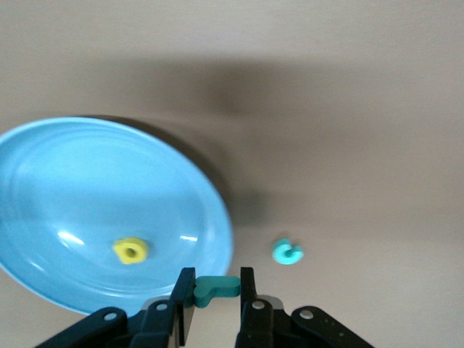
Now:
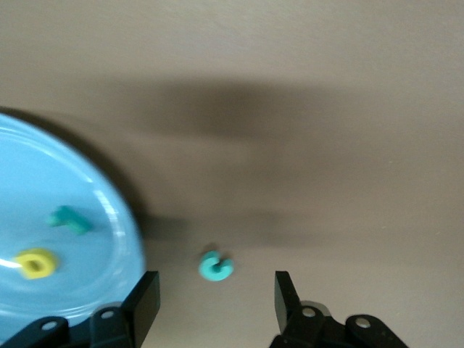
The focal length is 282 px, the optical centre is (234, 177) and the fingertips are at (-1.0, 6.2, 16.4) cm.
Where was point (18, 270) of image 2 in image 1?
[116, 256]
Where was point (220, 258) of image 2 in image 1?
[292, 244]
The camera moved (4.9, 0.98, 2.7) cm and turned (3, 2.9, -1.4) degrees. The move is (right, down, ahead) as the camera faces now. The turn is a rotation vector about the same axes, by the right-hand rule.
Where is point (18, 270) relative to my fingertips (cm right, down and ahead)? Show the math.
Same point in image 1: (116, 256)
Lens distortion: small
Corrected for the turn = (116, 256) rotated by (-3, -2.9, 1.4) degrees = (95, 271)
Parallax in x = 95 - 18 = 77 px
Pixels from centre = 95 - 234 = -139 px
Depth = (focal length * move right - pixels from centre * move ahead) / parallax = (282 * 4.9 - (-139) * 2.7) / 77 = (1381.8 - (-375.3)) / 77 = 1757.1 / 77 = 22.8 cm
Right of the camera: about -17.6 cm
Down from the camera: about 7.6 cm
From the fingertips = (right, down, depth) - fingertips = (-17.6, 7.6, 22.8) - (-1.0, 6.2, 16.4) = (-16.6, 1.4, 6.4) cm
Is that point where the fingertips would close? no
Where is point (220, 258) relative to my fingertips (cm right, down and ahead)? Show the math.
Same point in image 1: (292, 244)
Lens distortion: small
Corrected for the turn = (292, 244) rotated by (-3, -2.9, 1.4) degrees = (276, 260)
Parallax in x = 276 - 220 = 56 px
Pixels from centre = 276 - 234 = 42 px
Depth = (focal length * move right - pixels from centre * move ahead) / parallax = (282 * 4.9 - 42 * 2.7) / 56 = (1381.8 - 113.4) / 56 = 1268.4 / 56 = 22.7 cm
Right of the camera = (x - centre x) * depth / focal length = (220 - 234) * 22.7 / 282 = -1.1 cm
Down from the camera = (y - centre y) * depth / focal length = (258 - 177) * 22.7 / 282 = 6.5 cm
From the fingertips = (right, down, depth) - fingertips = (-1.1, 6.5, 22.7) - (-1.0, 6.2, 16.4) = (-0.1, 0.3, 6.3) cm
Is that point where the fingertips would close? no
